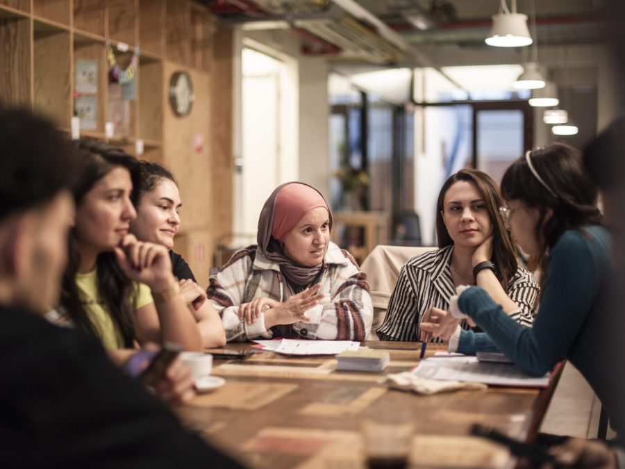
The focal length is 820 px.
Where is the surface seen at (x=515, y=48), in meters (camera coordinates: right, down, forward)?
(3.03, -2.77, 12.30)

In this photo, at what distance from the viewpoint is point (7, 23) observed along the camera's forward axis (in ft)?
17.2

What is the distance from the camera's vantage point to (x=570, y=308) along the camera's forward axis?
6.82 ft

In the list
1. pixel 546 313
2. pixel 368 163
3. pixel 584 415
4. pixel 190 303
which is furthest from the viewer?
pixel 368 163

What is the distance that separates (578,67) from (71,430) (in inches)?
551

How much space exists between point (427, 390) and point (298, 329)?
3.52 feet

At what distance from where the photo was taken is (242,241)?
8770 millimetres

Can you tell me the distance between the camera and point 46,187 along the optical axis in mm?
1183

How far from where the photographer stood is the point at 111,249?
89.7 inches

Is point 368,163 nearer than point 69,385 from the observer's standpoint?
No

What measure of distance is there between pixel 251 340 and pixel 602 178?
4.82ft

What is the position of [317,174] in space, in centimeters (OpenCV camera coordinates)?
(7, -80, 1093)

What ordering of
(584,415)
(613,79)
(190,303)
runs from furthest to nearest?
(584,415) > (190,303) > (613,79)

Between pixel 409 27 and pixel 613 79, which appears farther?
pixel 409 27

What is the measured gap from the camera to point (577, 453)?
5.14 feet

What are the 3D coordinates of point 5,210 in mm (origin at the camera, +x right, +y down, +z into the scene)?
(-427, -33, 1140)

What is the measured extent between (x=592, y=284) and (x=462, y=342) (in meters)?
0.58

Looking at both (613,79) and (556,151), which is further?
(556,151)

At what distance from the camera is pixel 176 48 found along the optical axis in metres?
7.29

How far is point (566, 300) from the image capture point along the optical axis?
2.08 metres

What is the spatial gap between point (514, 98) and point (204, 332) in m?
12.7

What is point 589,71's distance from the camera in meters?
13.8

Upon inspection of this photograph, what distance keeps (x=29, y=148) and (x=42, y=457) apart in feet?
1.41
